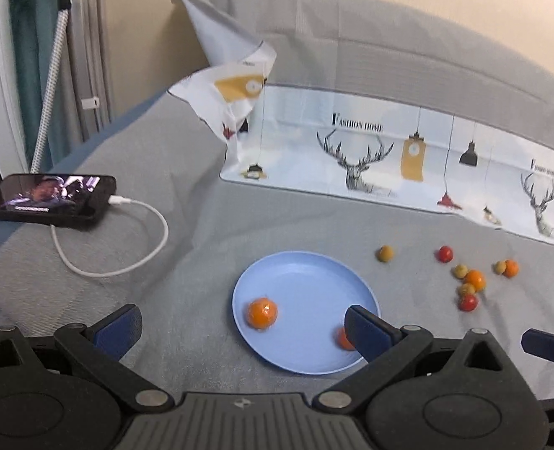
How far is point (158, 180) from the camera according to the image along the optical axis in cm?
37.2

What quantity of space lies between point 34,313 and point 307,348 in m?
0.30

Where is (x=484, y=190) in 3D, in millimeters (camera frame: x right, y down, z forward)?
(572, -95, 714)

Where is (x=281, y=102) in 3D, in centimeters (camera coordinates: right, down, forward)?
(1.4, -28.5, 68.9)

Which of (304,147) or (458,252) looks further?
(304,147)

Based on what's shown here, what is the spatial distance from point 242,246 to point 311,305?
0.490 ft

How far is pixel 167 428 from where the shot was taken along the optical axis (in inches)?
1.87

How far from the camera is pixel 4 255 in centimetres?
19.9

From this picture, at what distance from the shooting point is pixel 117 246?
27.2 centimetres

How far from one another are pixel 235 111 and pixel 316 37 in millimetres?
258

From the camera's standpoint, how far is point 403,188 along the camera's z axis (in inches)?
27.76

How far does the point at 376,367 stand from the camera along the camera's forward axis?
0.242 feet

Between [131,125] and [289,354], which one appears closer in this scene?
[289,354]

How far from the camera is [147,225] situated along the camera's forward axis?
1.047 feet

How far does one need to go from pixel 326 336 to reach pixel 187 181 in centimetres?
28.5

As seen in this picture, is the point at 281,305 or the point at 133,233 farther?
the point at 281,305

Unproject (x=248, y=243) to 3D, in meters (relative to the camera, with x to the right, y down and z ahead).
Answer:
(-0.046, 0.030, 0.502)

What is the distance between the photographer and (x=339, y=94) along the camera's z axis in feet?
2.21

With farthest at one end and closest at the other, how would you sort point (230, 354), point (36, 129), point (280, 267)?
1. point (36, 129)
2. point (280, 267)
3. point (230, 354)

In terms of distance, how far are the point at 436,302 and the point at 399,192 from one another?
12.36 inches

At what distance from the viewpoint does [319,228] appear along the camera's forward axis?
0.56 metres

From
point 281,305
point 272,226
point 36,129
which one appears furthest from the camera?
point 36,129

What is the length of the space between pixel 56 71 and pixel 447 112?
93.1 centimetres
